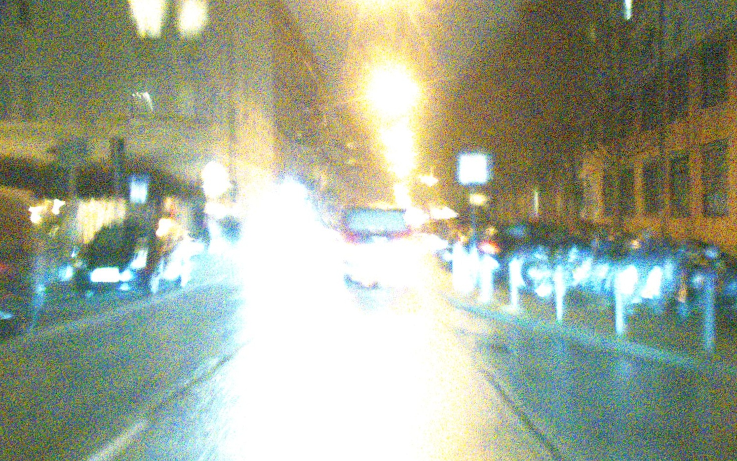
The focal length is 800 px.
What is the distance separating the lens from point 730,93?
26239 mm

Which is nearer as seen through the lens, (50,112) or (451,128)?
(451,128)

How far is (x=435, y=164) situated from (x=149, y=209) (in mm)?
16393

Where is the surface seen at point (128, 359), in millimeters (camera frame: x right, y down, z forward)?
(-2605, 1339, 8790)

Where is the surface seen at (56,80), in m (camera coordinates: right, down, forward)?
(-13.01, -5.94, 33.73)

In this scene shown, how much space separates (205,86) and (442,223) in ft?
61.0

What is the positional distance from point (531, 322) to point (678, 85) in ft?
78.6

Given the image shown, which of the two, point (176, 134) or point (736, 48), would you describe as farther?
point (176, 134)

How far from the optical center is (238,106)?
4397 cm

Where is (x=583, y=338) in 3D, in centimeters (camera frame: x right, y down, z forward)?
(291, 139, 1069)

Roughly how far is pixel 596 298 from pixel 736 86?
15.1m

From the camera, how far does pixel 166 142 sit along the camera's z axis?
108 feet

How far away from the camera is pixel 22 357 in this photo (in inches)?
361

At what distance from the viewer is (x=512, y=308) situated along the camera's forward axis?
13426mm

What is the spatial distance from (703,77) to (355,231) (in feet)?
54.4

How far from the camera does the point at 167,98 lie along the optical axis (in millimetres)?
32904

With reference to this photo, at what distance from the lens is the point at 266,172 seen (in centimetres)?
5255

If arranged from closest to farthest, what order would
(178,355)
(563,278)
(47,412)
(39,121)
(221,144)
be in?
(47,412) < (178,355) < (563,278) < (39,121) < (221,144)

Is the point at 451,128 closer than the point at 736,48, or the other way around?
the point at 451,128

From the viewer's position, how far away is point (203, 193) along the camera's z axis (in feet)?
113

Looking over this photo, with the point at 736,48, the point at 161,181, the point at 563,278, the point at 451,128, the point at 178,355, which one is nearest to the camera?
the point at 178,355

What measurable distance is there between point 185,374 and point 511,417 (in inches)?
131

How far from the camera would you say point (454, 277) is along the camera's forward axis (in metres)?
18.4
